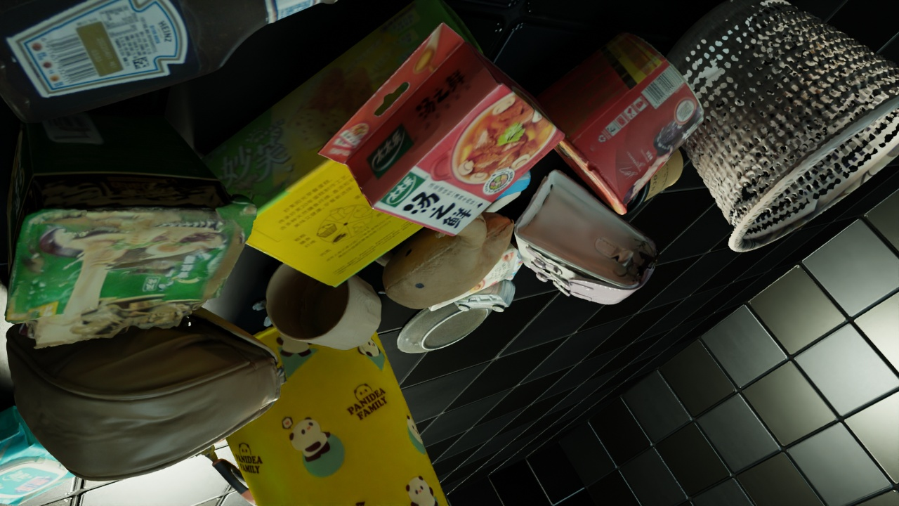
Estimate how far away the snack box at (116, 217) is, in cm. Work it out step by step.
Edge pixels: (7, 218), (255, 218)
Physical span ~ 14.5 cm
Span in pixels = 255 - 7 = 248 px
Focal length ~ 640 px
Depth = focal length * physical span / span in pixels = 640 * 14.5 / 248 = 37.4 cm
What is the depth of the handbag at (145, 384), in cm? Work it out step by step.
Edge pixels: (15, 405), (283, 380)
Physical span ~ 19.4 cm
Span in pixels = sqrt((283 - 15)**2 + (405 - 380)**2) = 269 px
Depth = focal length * physical span / span in pixels = 640 * 19.4 / 269 = 46.2 cm
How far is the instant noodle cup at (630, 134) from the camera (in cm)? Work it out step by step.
Edge pixels: (672, 64), (570, 167)
Physical span ~ 13.0 cm
Span in pixels = sqrt((672 - 570)**2 + (167 - 64)**2) = 145 px
Depth = focal length * physical span / span in pixels = 640 * 13.0 / 145 = 57.4 cm
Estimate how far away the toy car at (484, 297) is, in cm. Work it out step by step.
Edge pixels: (459, 309), (514, 285)
Physical span ~ 8.0 cm
Span in pixels = sqrt((514 - 459)**2 + (309 - 285)**2) = 60 px
Depth = focal length * physical span / span in pixels = 640 * 8.0 / 60 = 85.3 cm
